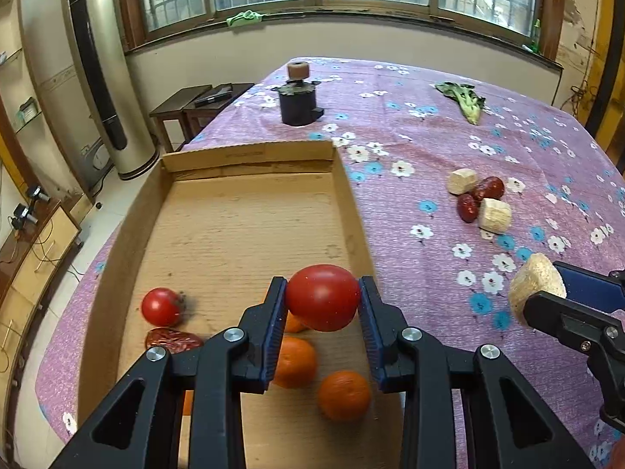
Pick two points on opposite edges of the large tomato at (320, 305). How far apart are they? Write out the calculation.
Real span: about 2.9 cm
Edge pixels: (314, 330), (331, 264)
Apparent span = sqrt((331 - 314)^2 + (330 - 264)^2) = 68 px
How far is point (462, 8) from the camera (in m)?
0.965
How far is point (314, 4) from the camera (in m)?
1.090
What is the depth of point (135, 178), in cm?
157.8
